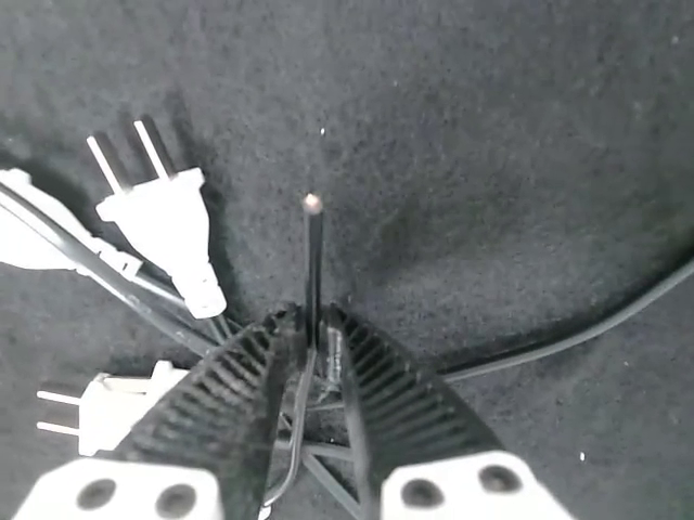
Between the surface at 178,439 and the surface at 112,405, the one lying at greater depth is the surface at 112,405.
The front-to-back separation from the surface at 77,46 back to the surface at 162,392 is 3 centimetres.
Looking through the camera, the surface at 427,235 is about 13 centimetres away.
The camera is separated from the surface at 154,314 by 14 centimetres.
